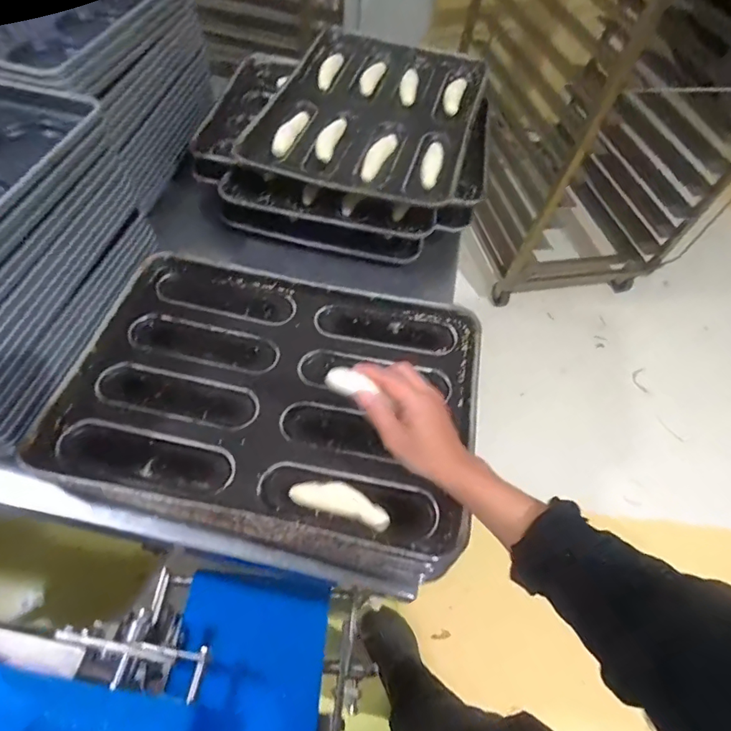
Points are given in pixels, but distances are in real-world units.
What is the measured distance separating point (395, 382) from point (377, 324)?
272mm

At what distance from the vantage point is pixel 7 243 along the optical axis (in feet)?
1.70

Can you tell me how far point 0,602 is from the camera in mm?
1179

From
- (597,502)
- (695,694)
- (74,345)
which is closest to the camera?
(695,694)

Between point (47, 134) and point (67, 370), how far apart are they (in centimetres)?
29.8

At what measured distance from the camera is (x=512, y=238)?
2.09 metres

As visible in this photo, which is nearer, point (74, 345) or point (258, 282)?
point (74, 345)

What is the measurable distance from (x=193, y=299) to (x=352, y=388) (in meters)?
0.38

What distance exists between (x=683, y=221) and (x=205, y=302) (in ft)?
6.89

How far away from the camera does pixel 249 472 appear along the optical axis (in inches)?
22.56

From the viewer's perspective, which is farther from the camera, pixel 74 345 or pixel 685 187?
pixel 685 187

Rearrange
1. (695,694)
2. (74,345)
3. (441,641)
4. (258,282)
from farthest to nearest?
(441,641), (258,282), (74,345), (695,694)

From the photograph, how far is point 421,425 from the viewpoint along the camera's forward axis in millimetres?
460

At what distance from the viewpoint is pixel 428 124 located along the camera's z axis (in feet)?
3.10

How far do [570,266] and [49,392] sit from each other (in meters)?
2.21

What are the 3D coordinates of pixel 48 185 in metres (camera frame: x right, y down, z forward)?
(-0.375, -0.213, 0.554)

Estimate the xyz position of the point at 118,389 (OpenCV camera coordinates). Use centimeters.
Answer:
(-32.6, 3.2, 61.8)

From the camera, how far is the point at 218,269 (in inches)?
29.94

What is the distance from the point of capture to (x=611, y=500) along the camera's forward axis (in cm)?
176.2

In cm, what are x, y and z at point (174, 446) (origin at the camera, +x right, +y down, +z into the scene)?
(-24.0, 10.2, 58.7)

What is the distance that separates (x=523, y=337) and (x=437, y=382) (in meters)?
1.64

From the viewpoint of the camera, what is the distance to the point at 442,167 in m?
0.82
